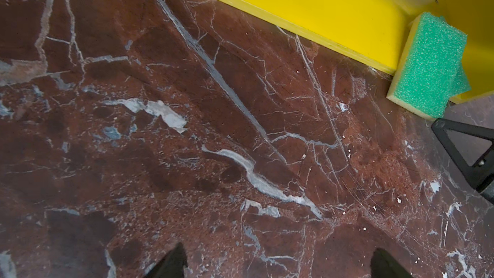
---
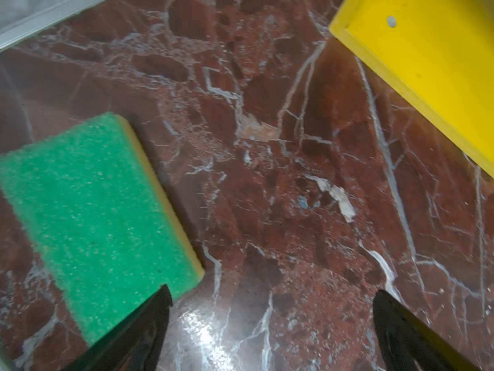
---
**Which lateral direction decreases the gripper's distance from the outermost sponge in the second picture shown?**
left

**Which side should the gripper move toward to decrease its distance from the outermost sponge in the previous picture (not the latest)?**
right

